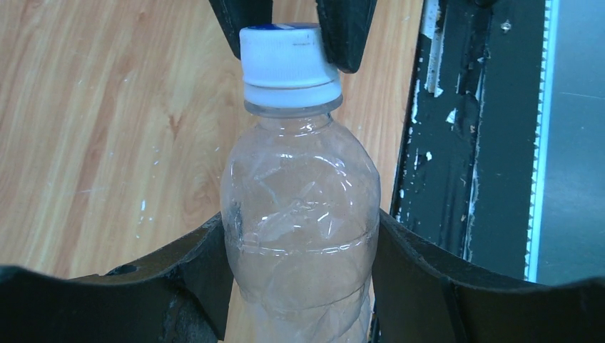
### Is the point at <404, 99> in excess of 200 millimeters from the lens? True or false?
True

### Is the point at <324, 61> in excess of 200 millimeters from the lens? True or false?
False

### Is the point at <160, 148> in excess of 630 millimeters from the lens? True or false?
False

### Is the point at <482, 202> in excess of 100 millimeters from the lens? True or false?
True

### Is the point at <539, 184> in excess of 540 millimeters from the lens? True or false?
False

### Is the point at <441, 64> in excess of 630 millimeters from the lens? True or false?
False

